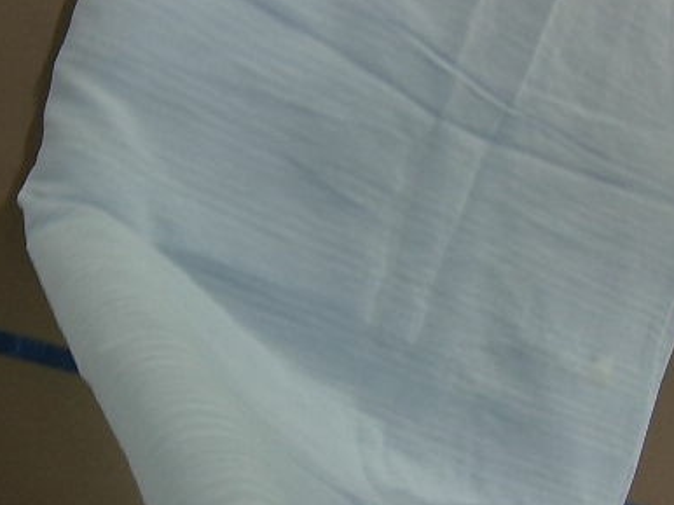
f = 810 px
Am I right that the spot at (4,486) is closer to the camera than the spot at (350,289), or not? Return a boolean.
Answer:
True
